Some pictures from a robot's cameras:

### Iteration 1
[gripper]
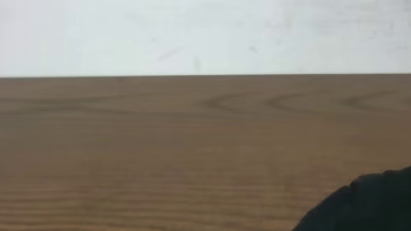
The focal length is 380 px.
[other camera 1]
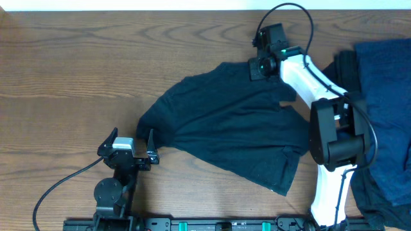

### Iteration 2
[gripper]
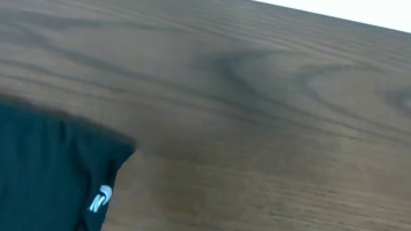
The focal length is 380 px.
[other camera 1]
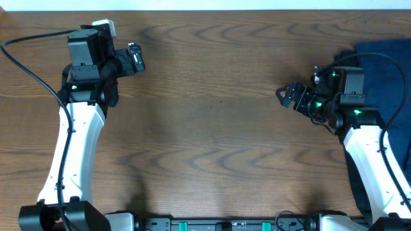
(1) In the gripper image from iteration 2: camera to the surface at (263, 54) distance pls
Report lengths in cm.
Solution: 40.9 cm
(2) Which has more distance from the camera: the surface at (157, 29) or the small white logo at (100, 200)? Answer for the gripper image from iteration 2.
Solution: the surface at (157, 29)
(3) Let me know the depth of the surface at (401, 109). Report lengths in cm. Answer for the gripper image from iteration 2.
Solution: 38.7 cm
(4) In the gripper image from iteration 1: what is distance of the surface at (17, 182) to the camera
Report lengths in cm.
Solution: 40.5 cm
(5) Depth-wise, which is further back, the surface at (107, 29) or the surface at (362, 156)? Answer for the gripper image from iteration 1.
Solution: the surface at (107, 29)
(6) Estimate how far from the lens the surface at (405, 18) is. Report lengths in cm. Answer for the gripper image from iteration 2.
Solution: 42.1 cm
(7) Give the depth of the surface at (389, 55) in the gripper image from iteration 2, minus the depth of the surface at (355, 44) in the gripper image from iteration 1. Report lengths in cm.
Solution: -13.9 cm
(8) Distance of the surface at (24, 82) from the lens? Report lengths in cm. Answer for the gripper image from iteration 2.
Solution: 37.6 cm
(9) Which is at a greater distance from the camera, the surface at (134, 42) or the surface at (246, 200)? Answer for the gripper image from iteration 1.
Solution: the surface at (134, 42)
